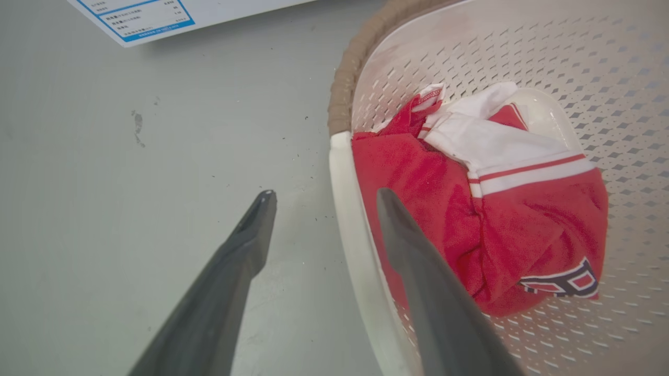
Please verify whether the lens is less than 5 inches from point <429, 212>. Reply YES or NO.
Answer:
NO
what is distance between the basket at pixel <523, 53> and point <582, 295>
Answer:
8 inches
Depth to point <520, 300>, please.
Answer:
8 inches
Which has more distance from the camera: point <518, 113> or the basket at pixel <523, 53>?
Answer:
Point <518, 113>
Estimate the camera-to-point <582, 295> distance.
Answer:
8 inches
